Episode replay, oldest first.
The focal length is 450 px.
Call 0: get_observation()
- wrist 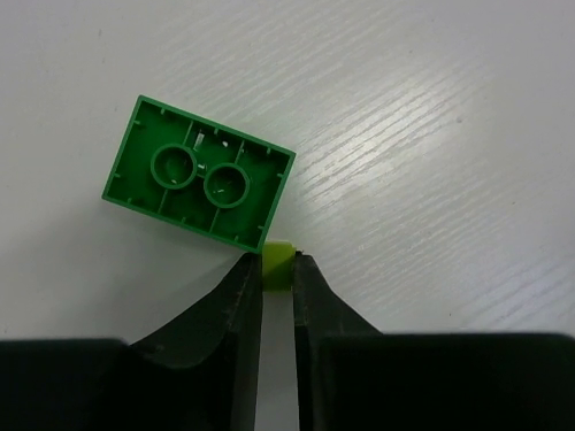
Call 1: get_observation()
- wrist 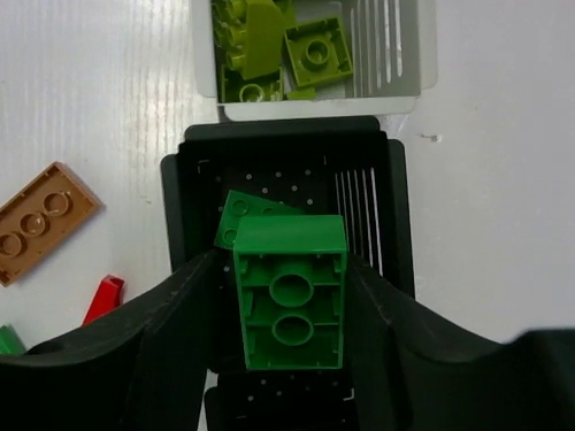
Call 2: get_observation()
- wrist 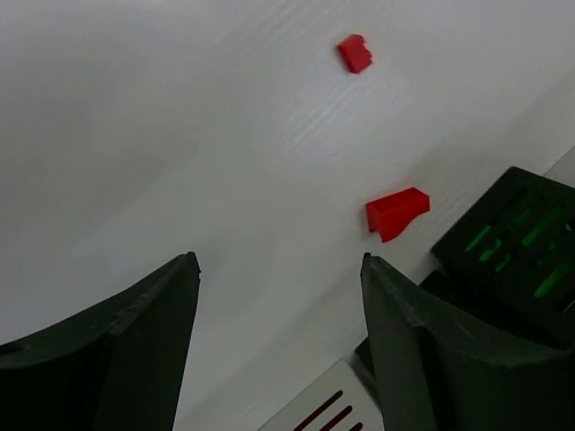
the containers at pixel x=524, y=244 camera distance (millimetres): 240
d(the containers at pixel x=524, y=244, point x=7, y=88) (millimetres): 255
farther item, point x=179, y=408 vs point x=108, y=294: point x=179, y=408
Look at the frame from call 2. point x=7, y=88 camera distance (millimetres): 177
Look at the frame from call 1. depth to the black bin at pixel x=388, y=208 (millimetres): 168
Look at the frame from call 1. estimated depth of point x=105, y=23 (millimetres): 243
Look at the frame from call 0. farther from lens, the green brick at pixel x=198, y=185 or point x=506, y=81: point x=506, y=81
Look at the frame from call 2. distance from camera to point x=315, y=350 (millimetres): 283
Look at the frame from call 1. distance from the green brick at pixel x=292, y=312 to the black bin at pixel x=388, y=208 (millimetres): 56
